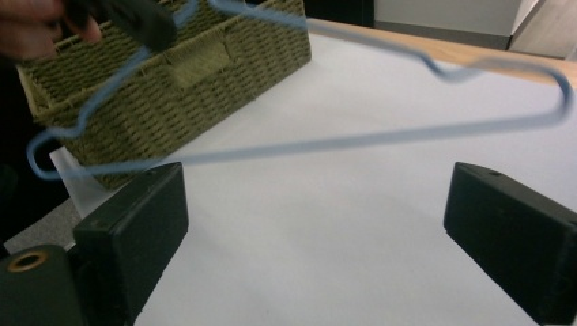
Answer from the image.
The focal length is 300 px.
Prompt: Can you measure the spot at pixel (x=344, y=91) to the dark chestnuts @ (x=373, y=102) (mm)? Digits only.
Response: not in this picture

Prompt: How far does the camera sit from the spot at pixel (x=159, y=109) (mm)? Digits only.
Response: 377

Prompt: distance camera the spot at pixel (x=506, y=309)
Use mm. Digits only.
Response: 213

